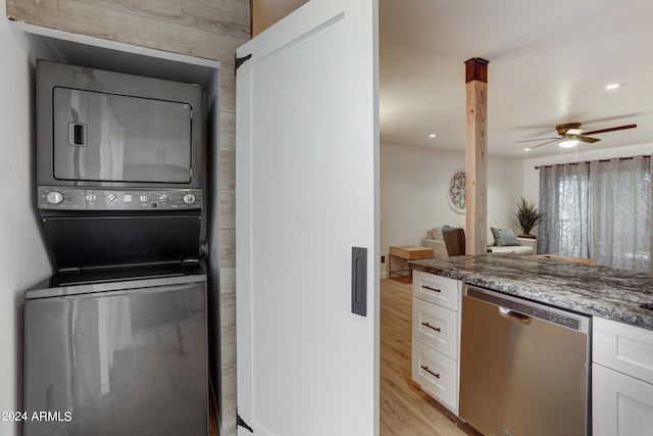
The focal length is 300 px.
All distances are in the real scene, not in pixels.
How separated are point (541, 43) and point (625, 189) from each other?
4864mm

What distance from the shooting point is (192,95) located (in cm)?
146

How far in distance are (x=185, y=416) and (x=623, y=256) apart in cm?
708

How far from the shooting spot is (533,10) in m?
1.86

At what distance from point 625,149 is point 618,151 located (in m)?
0.10

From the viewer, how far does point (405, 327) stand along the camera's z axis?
10.4ft

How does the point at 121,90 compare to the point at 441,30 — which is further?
the point at 441,30

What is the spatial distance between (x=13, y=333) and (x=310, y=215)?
1.21m

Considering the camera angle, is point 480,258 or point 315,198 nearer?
point 315,198

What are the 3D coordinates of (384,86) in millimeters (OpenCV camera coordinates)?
(580, -1324, 3016)

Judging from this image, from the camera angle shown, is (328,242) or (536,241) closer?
(328,242)

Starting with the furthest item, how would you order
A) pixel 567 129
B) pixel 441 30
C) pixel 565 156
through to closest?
pixel 565 156 → pixel 567 129 → pixel 441 30

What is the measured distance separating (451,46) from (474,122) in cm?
59

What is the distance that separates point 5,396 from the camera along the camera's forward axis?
1068 mm

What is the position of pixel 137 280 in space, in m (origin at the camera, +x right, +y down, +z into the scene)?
(-0.82, 0.27, 1.30)

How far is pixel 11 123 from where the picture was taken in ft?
3.65

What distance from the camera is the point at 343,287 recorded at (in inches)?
41.1

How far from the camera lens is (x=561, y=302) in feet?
3.99

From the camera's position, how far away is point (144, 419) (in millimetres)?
1303

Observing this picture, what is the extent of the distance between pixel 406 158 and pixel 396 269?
2.13m

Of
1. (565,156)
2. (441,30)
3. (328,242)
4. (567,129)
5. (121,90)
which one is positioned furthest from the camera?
(565,156)

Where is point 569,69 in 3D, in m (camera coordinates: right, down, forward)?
(2.15, -1.31, 2.65)

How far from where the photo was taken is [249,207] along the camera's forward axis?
1.40 m
